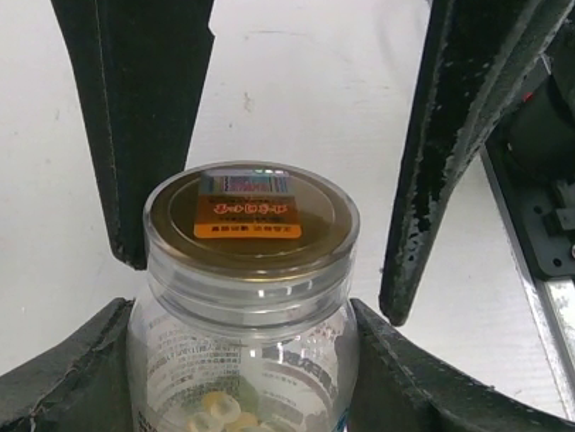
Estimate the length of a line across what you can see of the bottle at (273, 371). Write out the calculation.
Actual size ≈ 4.7 cm
Edge pixels: (128, 371), (356, 371)
Size in the image = 356 - 128 = 228 px
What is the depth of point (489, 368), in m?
0.34
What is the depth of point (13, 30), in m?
0.41
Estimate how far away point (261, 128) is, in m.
0.40
